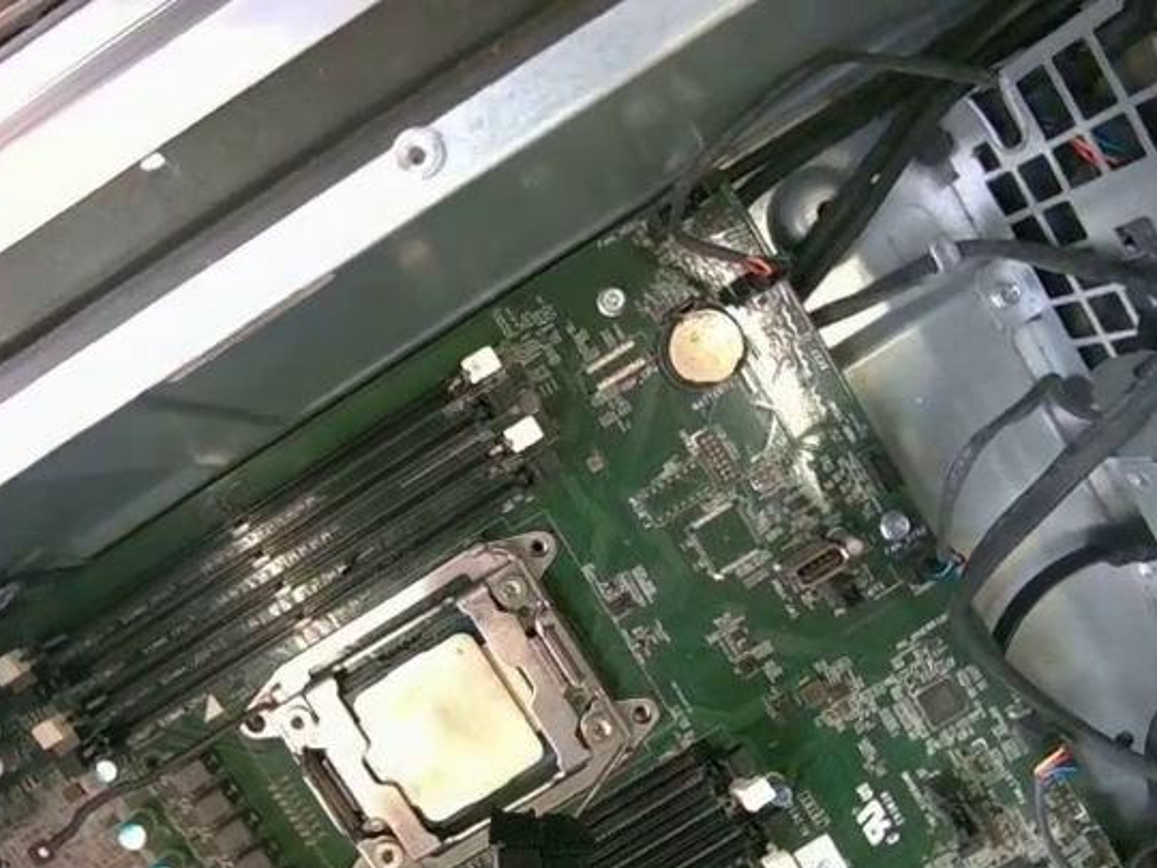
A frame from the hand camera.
Q1. Does this frame include the cpu? Reply YES or NO.
A1. YES

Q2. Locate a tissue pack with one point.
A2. I don't see a tissue pack.

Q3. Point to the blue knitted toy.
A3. I can't see the blue knitted toy here.

Q4. Can you see the round coin battery? Reply YES or NO.
A4. YES

